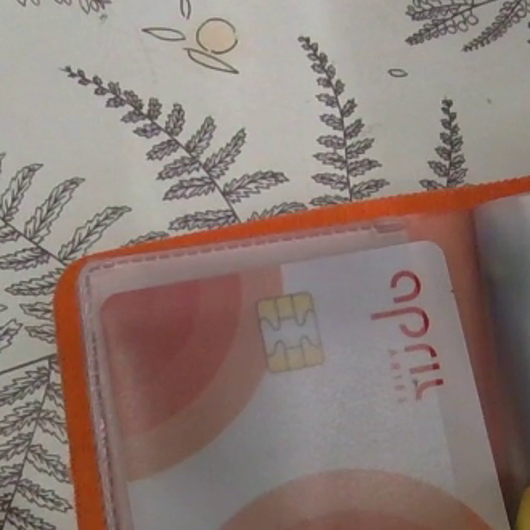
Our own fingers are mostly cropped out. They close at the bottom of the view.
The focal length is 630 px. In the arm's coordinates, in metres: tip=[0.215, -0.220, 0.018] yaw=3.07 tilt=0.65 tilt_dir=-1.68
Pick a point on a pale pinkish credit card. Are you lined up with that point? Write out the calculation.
Pale pinkish credit card: pixel (317, 456)
Going straight down, the gripper lands at: (239, 523)
Offset right in the picture ≈ 0.011 m
Offset up in the picture ≈ 0.010 m
Picture right, in the arm's axes = (cos(yaw), sin(yaw)) = (cos(3.07), sin(3.07)) = (-0.997, 0.072)
Picture up, in the arm's axes = (-sin(yaw), cos(yaw)) = (-0.072, -0.997)
Move = offset right · picture right + offset up · picture up = 0.011 · (-0.997, 0.072) + 0.010 · (-0.072, -0.997) = (-0.012, -0.009) m
Target = tip + move = (0.215, -0.220) + (-0.012, -0.009) = (0.203, -0.229) m
Length of the move = √((-0.012)² + (-0.009)²) = 0.015 m
Lined up (within 0.02 m)? 0.015 < 0.02, so yes
